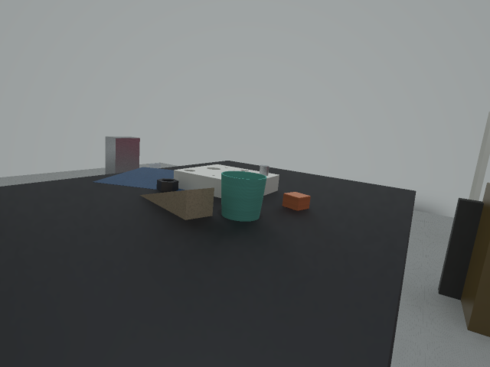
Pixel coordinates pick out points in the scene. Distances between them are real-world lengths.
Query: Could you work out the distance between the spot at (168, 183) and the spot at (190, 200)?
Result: approximately 0.181m
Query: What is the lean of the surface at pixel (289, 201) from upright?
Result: approximately 0 deg
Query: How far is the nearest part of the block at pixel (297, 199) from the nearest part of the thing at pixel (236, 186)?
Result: approximately 0.084m
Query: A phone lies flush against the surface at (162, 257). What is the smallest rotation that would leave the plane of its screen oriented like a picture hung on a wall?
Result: approximately 90 deg
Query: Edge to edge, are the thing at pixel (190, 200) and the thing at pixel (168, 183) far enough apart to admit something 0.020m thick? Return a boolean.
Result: false
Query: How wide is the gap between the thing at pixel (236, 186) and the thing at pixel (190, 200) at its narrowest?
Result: approximately 0.013m
